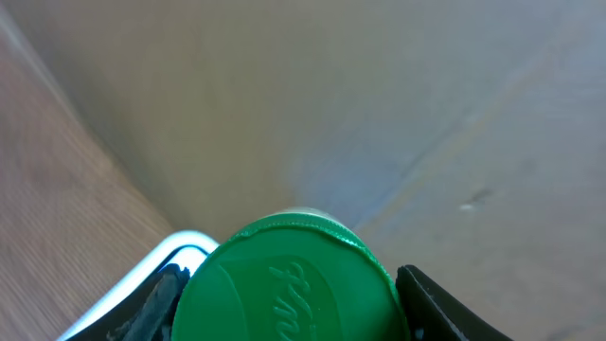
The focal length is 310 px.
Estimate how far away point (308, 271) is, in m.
0.076
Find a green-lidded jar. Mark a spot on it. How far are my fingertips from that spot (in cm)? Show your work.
Where the fingertips would meet: at (299, 282), depth ≈ 9.5 cm
Green-lidded jar: at (294, 283), depth ≈ 7.6 cm
Forward = object depth - fingertip depth = 7.6 - 9.5 = -1.9 cm
Right of the fingertips ≈ -0.1 cm
Down from the fingertips ≈ -0.6 cm
Total distance = √(forward² + right² + down²) = √((-1.9)² + (-0.1)² + (-0.6)²) = 2.0 cm
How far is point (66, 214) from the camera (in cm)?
27.1
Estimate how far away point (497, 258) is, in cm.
20.5
